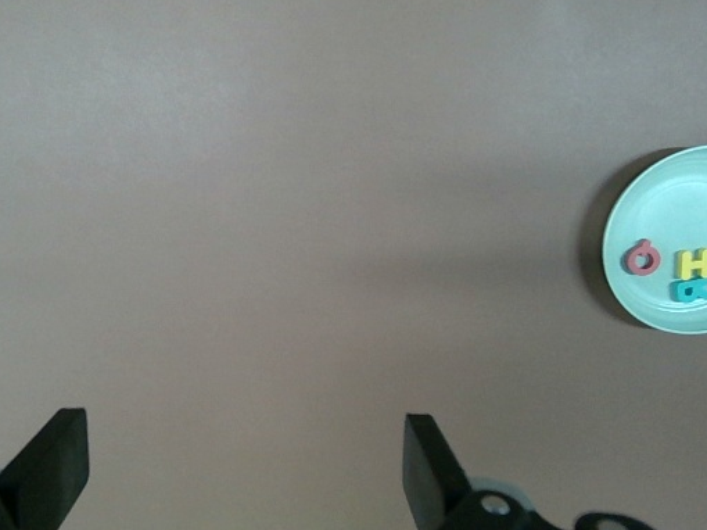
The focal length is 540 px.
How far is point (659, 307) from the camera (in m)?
0.577
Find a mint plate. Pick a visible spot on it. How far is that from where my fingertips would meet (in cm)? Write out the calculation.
Where the fingertips would meet: pixel (246, 440), depth: about 16.4 cm
Mint plate: pixel (664, 196), depth: about 55.9 cm
Ahead = object depth - fingertip depth = 55.9 - 16.4 = 39.5 cm
Right of the fingertips: about 41.4 cm
Down from the fingertips: about -10.6 cm
Total distance = sqrt(ahead^2 + right^2 + down^2) = sqrt(39.5^2 + 41.4^2 + (-10.6)^2) = 58.2 cm
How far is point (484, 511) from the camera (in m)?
0.103
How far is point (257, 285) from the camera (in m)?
0.603
